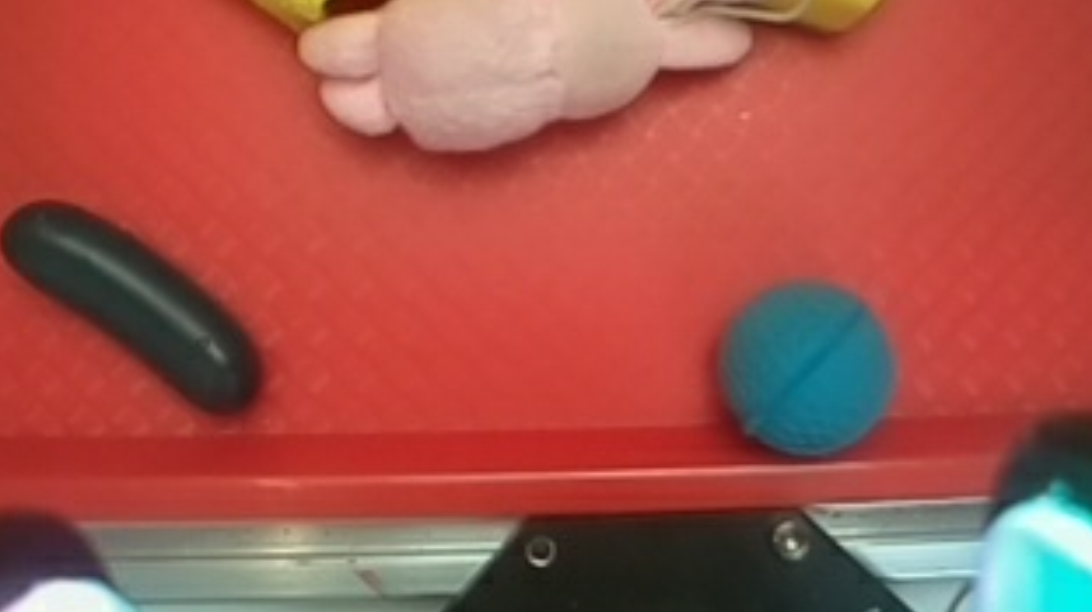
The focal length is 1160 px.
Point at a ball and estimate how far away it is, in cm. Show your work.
Location: (806, 368)
Edge pixels: (744, 308), (868, 432)
Size in pixels = √((868 − 744)² + (432 − 308)²) = 175 px
Physical size ≈ 4.0 cm
Distance = focal length × physical size / size in pixels = 1160 × 4.0 / 175 = 26.5 cm
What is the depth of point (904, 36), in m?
0.302
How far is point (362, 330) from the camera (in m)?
0.293
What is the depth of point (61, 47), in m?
0.297
